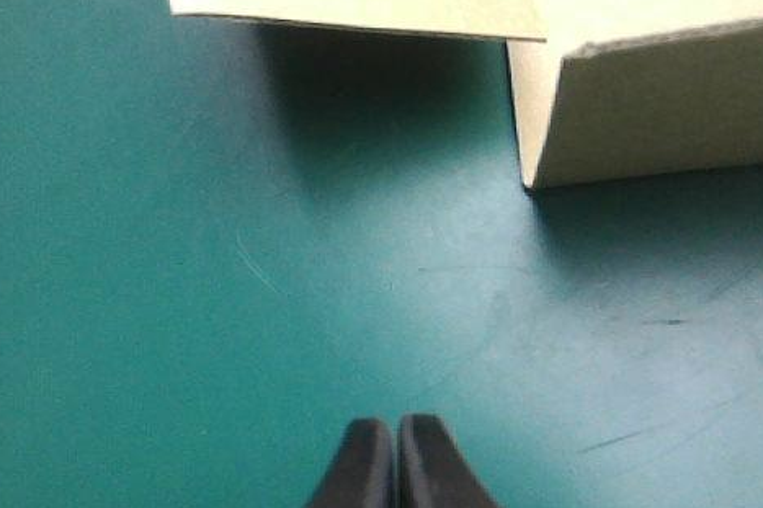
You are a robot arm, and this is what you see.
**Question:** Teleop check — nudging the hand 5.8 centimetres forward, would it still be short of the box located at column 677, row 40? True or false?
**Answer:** false

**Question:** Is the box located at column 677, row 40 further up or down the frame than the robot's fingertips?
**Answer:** up

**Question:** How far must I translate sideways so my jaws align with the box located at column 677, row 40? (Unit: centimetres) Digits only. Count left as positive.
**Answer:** -4.7

